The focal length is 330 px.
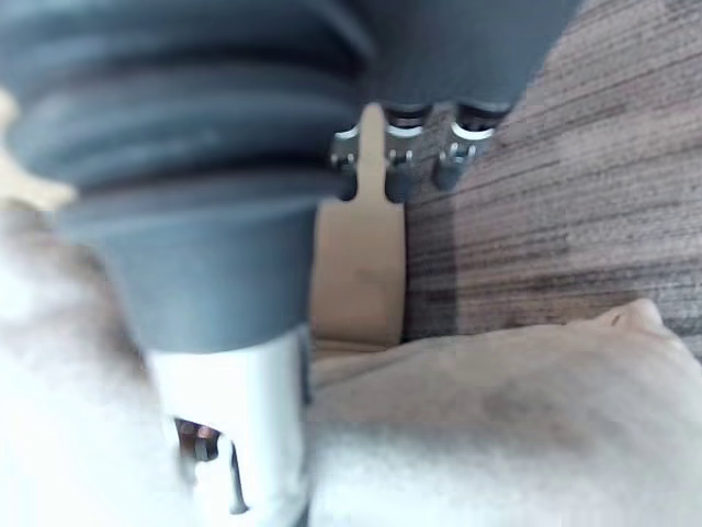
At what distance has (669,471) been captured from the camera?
10.8cm

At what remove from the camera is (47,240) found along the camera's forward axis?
0.131 m

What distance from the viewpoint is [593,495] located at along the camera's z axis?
0.100 m

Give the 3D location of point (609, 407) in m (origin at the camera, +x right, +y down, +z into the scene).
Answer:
(0.096, 0.047, 0.119)

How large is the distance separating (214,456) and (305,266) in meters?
0.039

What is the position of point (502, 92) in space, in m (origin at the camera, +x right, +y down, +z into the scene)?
(0.043, -0.049, 0.089)

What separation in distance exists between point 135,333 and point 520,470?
0.115 meters

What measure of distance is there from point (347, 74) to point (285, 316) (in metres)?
0.048

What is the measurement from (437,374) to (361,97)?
0.102 meters

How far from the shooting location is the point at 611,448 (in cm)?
10.8

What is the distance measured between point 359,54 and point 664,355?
214 mm

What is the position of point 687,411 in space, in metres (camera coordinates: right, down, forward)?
(0.148, 0.058, 0.139)

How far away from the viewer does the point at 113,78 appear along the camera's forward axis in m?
0.044

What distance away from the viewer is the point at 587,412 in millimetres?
117

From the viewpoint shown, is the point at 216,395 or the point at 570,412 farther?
the point at 570,412

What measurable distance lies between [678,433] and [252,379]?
170 mm

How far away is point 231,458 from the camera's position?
0.062 metres

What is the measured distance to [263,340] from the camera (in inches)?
2.38

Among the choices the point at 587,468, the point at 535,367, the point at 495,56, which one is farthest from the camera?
the point at 535,367

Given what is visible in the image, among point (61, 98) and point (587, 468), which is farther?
point (587, 468)

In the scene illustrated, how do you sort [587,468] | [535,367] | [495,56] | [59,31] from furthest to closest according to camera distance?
[535,367] → [587,468] → [495,56] → [59,31]

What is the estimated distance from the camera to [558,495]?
99 millimetres

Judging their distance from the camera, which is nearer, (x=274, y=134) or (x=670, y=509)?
(x=274, y=134)
